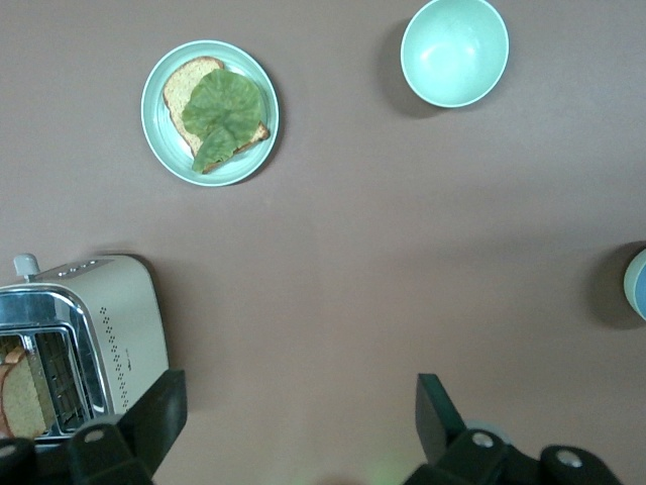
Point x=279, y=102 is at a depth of 22.4 inches.
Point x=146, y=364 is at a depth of 22.8 inches.
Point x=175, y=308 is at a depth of 25.4 inches.
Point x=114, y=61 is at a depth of 22.4 inches.
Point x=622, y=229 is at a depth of 22.9 inches.
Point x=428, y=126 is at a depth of 22.3 inches.
